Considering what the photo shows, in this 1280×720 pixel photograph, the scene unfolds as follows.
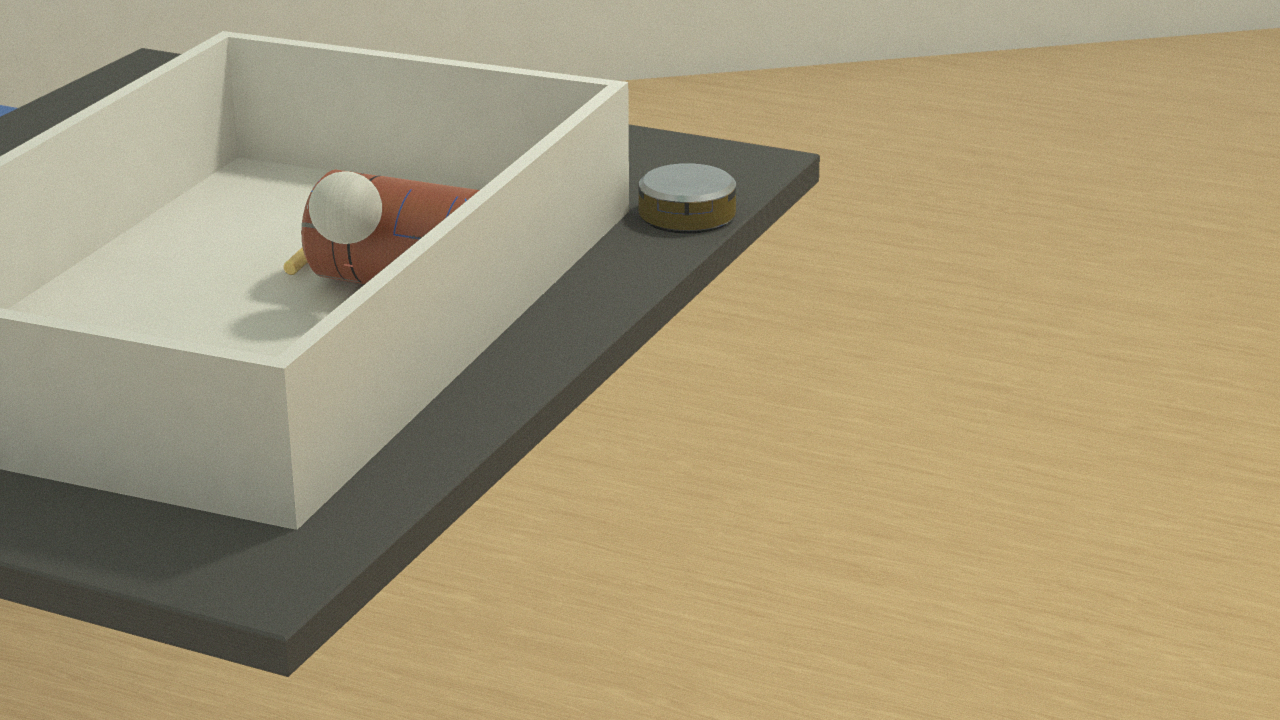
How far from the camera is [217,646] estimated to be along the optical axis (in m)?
1.47

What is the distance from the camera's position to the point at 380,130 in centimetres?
211.2

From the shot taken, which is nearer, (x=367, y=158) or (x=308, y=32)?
(x=367, y=158)

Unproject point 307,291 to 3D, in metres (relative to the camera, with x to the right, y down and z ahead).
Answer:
(-0.271, -0.056, 1.907)

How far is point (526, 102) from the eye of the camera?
6.706ft

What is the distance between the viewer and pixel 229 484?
1.57m

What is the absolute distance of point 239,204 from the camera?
2077 mm

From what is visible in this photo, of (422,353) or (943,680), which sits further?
(943,680)

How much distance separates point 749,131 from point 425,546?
3151 mm

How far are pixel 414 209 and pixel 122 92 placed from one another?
1.045 feet

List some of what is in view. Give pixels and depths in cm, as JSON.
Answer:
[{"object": "ball", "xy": [345, 207], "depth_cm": 180.8}]

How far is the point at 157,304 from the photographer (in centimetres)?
188.5

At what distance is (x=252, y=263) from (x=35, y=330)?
39.5cm

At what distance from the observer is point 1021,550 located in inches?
125.71

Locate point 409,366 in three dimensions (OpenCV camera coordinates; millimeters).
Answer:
(-166, 5, 1690)

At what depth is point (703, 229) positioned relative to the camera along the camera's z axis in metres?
2.02

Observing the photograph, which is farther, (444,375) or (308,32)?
(308,32)

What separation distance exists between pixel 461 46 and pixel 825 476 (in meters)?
1.79
